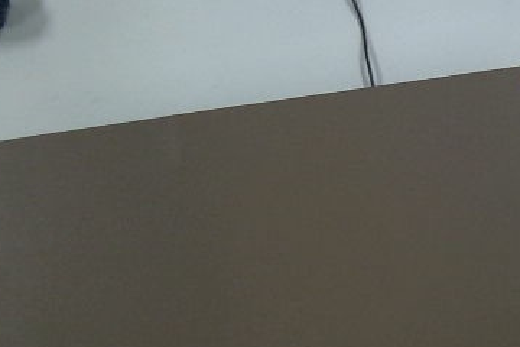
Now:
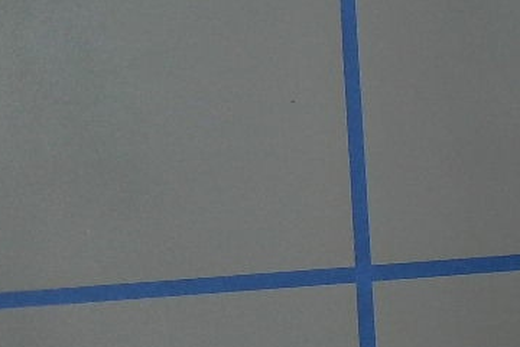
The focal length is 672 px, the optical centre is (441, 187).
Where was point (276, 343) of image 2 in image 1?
out of view
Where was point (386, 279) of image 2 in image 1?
out of view
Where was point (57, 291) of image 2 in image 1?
out of view
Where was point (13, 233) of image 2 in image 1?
out of view
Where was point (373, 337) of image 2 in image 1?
out of view
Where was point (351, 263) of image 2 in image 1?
out of view
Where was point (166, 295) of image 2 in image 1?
out of view
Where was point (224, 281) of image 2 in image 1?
out of view
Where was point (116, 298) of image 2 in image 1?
out of view
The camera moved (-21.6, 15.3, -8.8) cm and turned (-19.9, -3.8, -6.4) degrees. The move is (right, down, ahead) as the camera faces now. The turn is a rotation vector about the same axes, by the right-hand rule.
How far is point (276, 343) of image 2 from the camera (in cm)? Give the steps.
Match in image 1: out of view, so can't triangulate
Depth ≈ 40.8 cm
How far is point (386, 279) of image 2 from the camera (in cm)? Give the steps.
Match in image 1: out of view, so can't triangulate
Depth ≈ 41.3 cm
